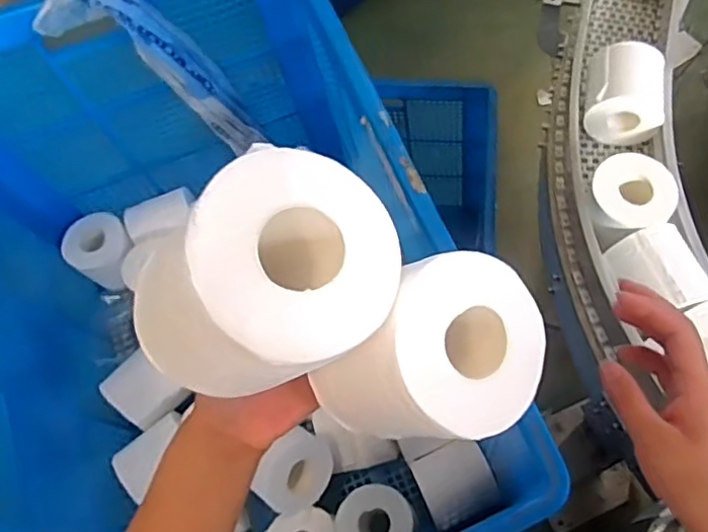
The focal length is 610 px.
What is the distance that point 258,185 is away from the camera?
295mm

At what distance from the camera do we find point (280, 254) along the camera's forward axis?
335mm

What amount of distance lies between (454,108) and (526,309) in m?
1.094

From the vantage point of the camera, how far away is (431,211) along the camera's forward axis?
61.4cm

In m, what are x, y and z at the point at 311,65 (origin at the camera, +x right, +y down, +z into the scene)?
(-0.060, -0.322, 1.000)

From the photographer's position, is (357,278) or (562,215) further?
(562,215)

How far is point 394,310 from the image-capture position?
0.314 m

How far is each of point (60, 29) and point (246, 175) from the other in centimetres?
70.3

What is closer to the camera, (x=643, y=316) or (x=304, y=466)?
(x=643, y=316)

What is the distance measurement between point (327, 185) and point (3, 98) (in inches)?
33.42

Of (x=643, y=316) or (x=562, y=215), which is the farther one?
(x=562, y=215)

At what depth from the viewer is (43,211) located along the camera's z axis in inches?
43.59

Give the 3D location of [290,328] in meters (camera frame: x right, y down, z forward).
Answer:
(-0.026, 0.028, 0.283)

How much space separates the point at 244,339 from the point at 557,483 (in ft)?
1.123

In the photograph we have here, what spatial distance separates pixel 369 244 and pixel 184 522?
0.216 meters

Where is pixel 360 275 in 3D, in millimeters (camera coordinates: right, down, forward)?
(5, 4, 307)

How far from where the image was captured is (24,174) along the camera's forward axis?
106.9 cm

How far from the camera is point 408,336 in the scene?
1.029ft

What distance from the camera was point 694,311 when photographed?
2.091 ft

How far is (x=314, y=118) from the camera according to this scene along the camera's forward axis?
1096 millimetres

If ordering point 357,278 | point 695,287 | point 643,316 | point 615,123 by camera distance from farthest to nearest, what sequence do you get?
point 615,123 → point 695,287 → point 643,316 → point 357,278

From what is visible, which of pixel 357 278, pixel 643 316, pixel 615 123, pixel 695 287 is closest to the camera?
pixel 357 278

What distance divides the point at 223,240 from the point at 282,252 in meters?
0.060
